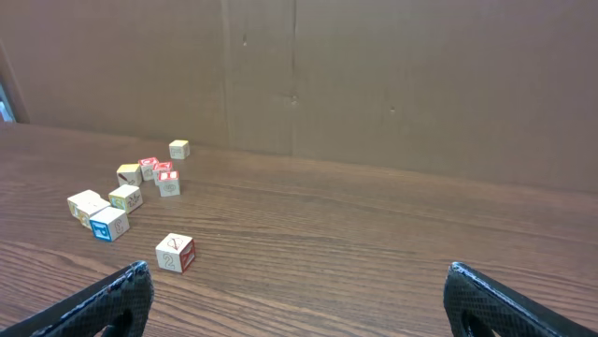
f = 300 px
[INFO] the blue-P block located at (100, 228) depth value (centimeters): 38.1
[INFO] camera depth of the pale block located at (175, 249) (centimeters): 33.5
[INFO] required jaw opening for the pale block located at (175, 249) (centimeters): 4.1
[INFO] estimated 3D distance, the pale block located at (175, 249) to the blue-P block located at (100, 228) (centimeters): 12.3
